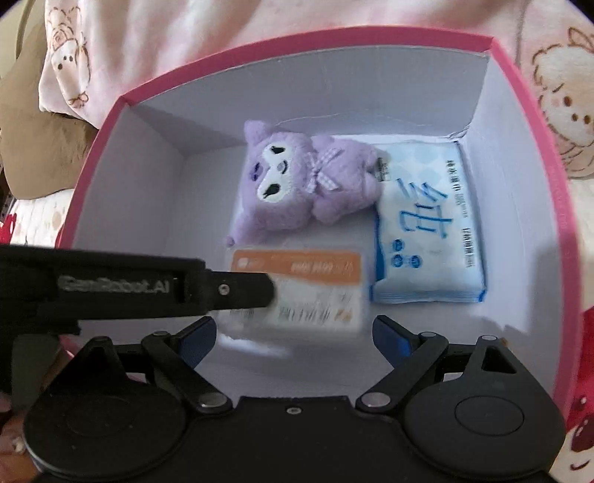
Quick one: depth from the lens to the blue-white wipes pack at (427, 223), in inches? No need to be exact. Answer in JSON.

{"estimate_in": 6}

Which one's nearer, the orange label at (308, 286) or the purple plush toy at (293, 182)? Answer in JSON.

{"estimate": "orange label"}

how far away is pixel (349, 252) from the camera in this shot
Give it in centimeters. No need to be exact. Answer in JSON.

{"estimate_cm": 14}

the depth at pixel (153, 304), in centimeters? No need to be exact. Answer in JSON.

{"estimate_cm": 9}

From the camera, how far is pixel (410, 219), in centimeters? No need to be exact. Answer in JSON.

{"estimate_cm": 17}

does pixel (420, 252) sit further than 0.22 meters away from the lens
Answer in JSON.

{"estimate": false}

